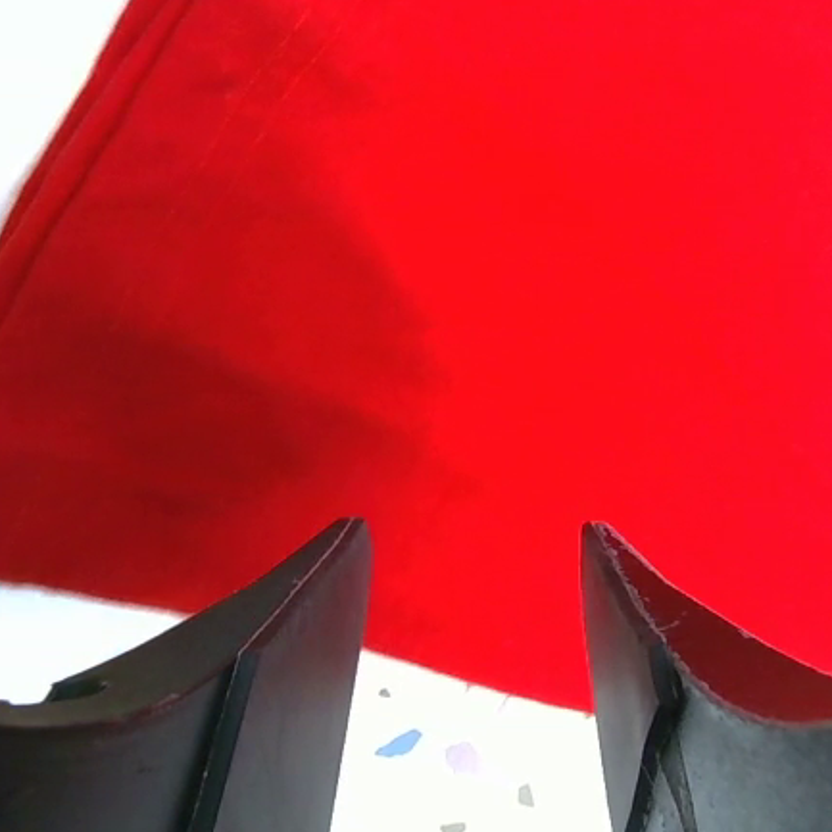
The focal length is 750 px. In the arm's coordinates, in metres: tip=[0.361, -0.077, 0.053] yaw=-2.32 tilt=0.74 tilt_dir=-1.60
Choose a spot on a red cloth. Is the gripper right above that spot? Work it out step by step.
Red cloth: pixel (483, 250)
Where the gripper would land: (379, 460)
Error right in the image ≈ 0.031 m
Error up in the image ≈ 0.046 m
Image right, in the arm's axes = (cos(yaw), sin(yaw)) = (cos(-2.32), sin(-2.32)) = (-0.681, -0.732)
Image up, in the arm's axes = (-sin(yaw), cos(yaw)) = (0.732, -0.681)
Move = error right * image right + error up * image up = 0.031 * (-0.681, -0.732) + 0.046 * (0.732, -0.681) = (0.013, -0.054) m
New position = tip + move = (0.361, -0.077) + (0.013, -0.054) = (0.374, -0.131) m
Length of the move = sqrt(0.013^2 + (-0.054)^2) = 0.056 m
Lined up (within 0.02 m)? 0.056 >= 0.02, so no
